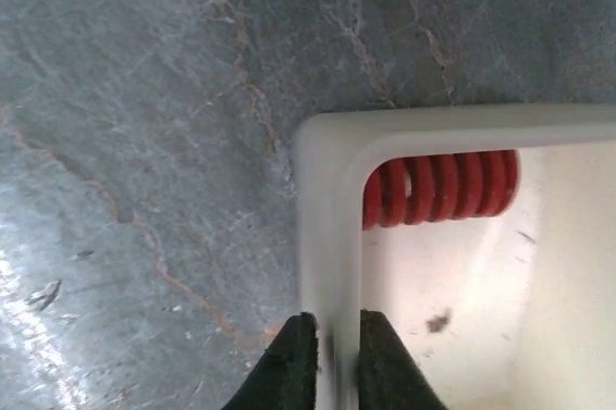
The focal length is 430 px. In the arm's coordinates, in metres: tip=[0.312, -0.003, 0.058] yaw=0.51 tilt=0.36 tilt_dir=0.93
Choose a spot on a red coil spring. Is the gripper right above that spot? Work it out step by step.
Red coil spring: pixel (439, 186)
Spot straight below the gripper: (289, 259)
Gap right in the image ~ 0.041 m
Gap up in the image ~ 0.028 m
Image right, in the arm's axes = (cos(yaw), sin(yaw)) = (cos(0.51), sin(0.51)) = (0.873, 0.488)
Image up, in the arm's axes = (-sin(yaw), cos(yaw)) = (-0.488, 0.873)
Move = gap right * image right + gap up * image up = 0.041 * (0.873, 0.488) + 0.028 * (-0.488, 0.873) = (0.022, 0.044) m
New position = tip + move = (0.312, -0.003) + (0.022, 0.044) = (0.334, 0.041) m
Length of the move = sqrt(0.022**2 + 0.044**2) = 0.049 m
Lined up (within 0.02 m)? 0.049 >= 0.02, so no
